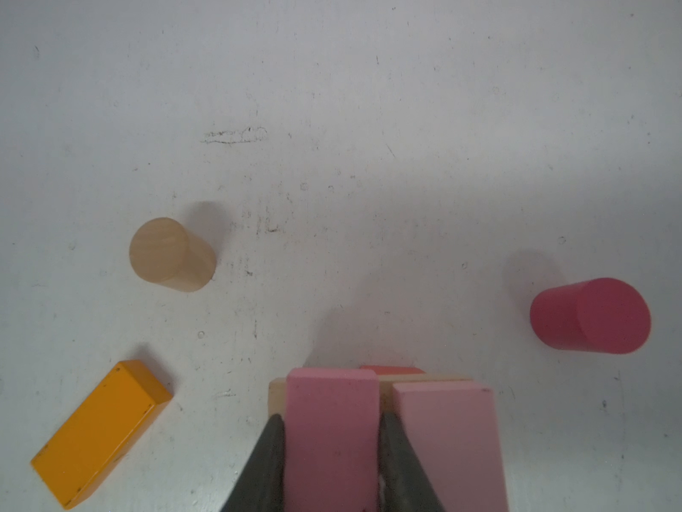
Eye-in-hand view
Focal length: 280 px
After rotating this photo by 360 degrees, is the orange block seen at [99, 432] to the right or left of the red cylinder seen at [592, 316]?
Answer:
left
Someone directly behind the camera, looking where it looks, wants to face the red cylinder seen at [592, 316]. Should they turn left or right?
Answer:
right
Working rightmost-first in the camera view, which should be grasped before the other, the tan cylinder seen at [172, 254] or the dark pink block seen at [330, 438]?
Answer:
the dark pink block
Was the camera aimed too far right to have the orange block seen at [99, 432] centred?
Answer:
yes
Which way should the tan cylinder seen at [172, 254] slide to get closer to the centre of the photo, left or right?
Answer:
right
